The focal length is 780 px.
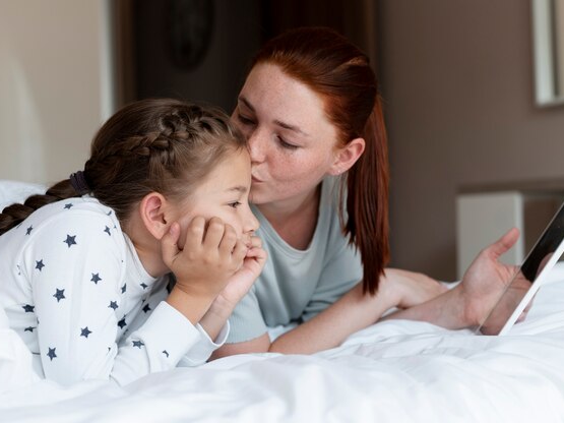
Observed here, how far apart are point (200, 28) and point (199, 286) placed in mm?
3718

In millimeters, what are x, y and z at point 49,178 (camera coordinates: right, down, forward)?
(-1114, -158, 3736)

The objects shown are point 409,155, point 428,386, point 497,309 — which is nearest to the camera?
point 428,386

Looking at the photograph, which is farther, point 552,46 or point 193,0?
point 193,0

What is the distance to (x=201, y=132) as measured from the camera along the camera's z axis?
1213mm

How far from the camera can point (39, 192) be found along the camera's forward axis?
160 cm

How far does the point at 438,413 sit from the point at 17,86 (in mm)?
3425

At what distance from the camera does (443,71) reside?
11.5 ft

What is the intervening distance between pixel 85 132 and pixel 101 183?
2.82 meters

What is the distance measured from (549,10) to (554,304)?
6.52 ft

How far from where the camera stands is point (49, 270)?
1006 mm

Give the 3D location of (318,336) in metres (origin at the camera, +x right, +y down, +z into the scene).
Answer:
(0.07, 0.24, 1.49)

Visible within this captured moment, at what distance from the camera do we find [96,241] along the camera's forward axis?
1041mm

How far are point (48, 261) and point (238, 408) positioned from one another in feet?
1.39

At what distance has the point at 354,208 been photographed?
5.30 ft

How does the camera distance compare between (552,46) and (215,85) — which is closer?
(552,46)

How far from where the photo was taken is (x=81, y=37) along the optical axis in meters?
3.93

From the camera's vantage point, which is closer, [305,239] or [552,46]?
[305,239]

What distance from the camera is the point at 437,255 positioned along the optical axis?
3566 millimetres

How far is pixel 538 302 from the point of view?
55.4 inches

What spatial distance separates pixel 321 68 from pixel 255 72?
0.13 metres

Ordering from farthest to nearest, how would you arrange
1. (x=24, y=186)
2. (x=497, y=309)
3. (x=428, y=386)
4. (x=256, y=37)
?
(x=256, y=37) > (x=24, y=186) > (x=497, y=309) > (x=428, y=386)

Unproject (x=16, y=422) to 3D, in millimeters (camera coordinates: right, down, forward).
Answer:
(-220, 175, 647)
